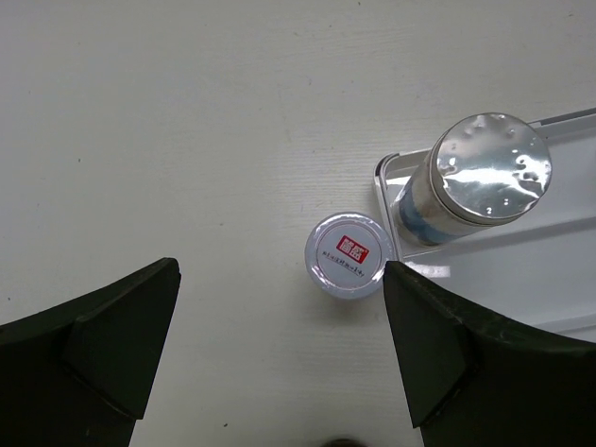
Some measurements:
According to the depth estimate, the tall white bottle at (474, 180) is 7.4 inches from the camera.
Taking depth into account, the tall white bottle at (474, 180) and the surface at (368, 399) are 8.9 inches apart.
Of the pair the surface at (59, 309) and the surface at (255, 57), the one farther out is the surface at (255, 57).
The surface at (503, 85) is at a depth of 14.0 inches.
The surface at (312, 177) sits 14.4 inches from the camera.
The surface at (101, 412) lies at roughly 3.6 inches from the camera.
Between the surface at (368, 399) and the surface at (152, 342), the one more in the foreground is the surface at (152, 342).
